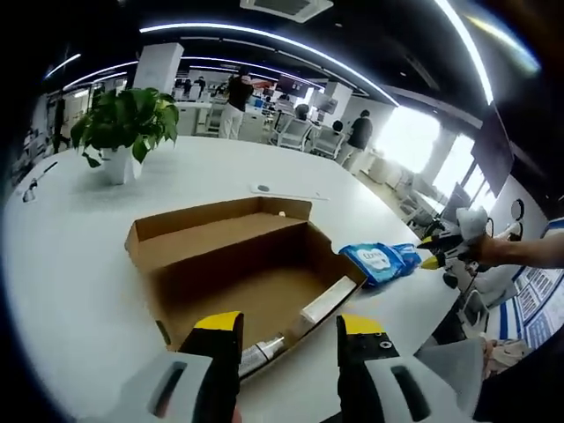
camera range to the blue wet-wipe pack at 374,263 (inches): 15.5
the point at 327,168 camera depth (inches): 40.3
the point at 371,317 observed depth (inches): 12.7
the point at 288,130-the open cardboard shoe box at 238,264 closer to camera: open cardboard shoe box at 238,264
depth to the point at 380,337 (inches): 3.1
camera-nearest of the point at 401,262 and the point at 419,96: point at 401,262
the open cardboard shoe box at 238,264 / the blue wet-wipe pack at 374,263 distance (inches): 11.7
